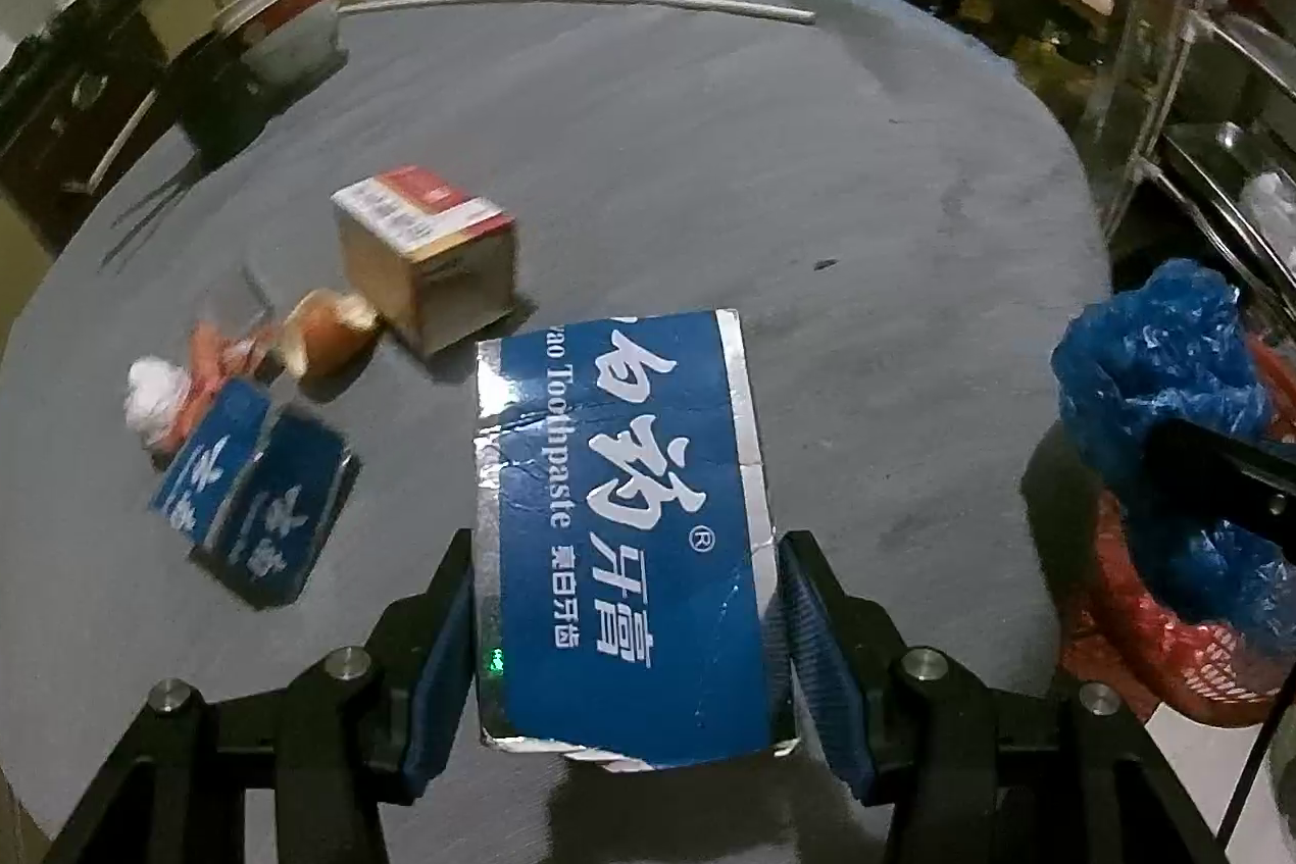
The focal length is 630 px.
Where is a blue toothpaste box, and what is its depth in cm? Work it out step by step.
Pixel: (626, 542)
Endpoints: (474, 563), (771, 527)
Size in pixels = sqrt((771 - 474)**2 + (563 - 527)**2) = 299 px
Actual size ~ 5.2 cm
Distance = focal length * actual size / size in pixels = 630 * 5.2 / 299 = 11.0 cm
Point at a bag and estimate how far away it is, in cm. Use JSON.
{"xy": [1161, 389], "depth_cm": 11.0}
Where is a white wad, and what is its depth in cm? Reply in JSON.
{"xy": [156, 389], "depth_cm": 24.4}
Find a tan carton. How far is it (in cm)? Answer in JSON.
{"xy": [427, 256], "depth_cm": 21.9}
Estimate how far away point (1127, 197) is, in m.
0.513
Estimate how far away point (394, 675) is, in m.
0.076
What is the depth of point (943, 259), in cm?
24.5
